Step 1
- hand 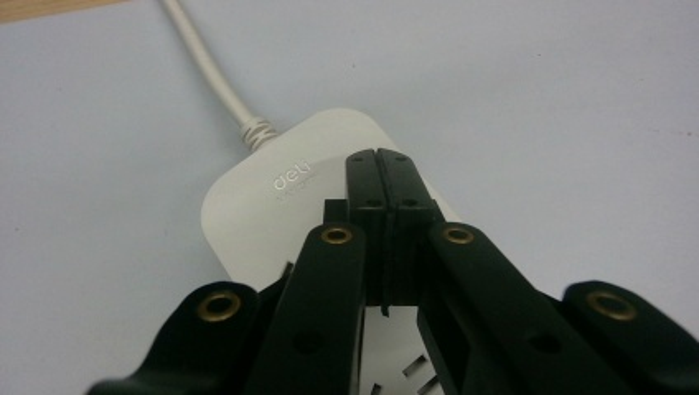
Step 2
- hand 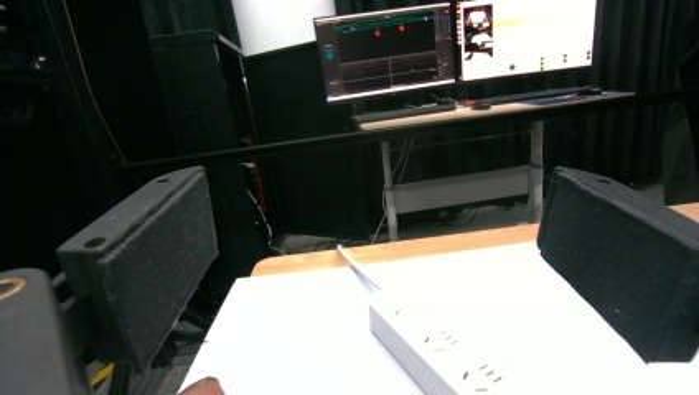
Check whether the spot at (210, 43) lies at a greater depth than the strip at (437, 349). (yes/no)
yes

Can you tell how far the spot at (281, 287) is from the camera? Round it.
around 44 centimeters

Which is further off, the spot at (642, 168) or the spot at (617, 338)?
the spot at (642, 168)

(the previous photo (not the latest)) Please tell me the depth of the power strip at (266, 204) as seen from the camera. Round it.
around 12 centimeters

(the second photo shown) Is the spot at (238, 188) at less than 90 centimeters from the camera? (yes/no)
no

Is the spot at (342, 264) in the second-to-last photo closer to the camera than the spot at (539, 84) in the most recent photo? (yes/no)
yes

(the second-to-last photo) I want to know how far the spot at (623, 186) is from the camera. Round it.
around 15 centimeters

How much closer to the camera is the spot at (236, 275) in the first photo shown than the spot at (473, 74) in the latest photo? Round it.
160 centimeters

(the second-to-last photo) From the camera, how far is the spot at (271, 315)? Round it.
around 7 centimeters

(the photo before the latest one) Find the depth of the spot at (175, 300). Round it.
around 14 centimeters

